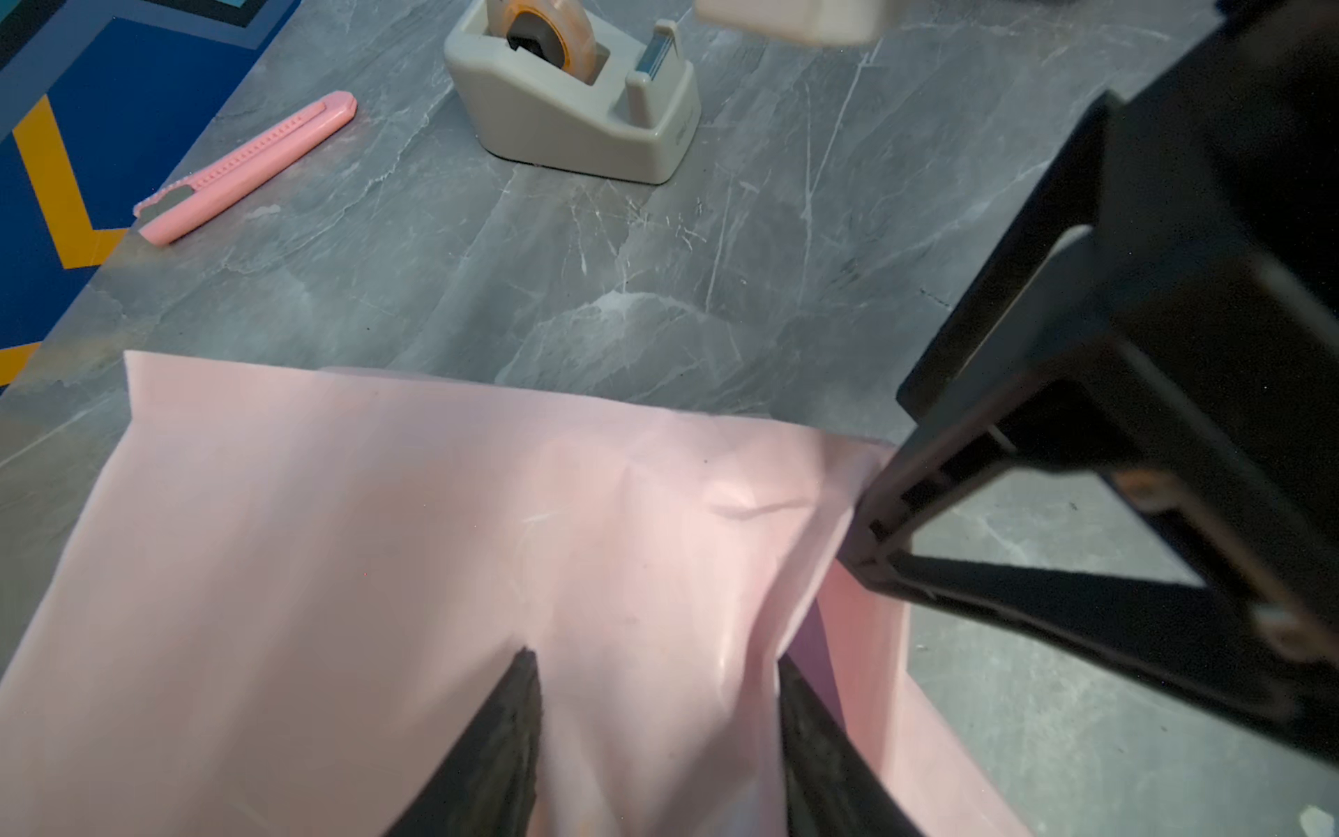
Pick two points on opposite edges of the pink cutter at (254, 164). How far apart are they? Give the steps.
Physical size ≈ 14.2 cm
Opposite edges: (138, 231), (356, 106)
Size in pixels = √((356 − 138)² + (231 − 106)²) = 251 px
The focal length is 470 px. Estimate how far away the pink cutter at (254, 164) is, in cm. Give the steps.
Depth = focal length × physical size ÷ size in pixels = 470 × 14.2 ÷ 251 = 26.6 cm
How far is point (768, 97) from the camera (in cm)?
24.0
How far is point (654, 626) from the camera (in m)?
0.091
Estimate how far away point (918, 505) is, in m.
0.083
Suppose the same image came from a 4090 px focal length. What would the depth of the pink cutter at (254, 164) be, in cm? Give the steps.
Depth = focal length × physical size ÷ size in pixels = 4090 × 14.2 ÷ 251 = 231.4 cm
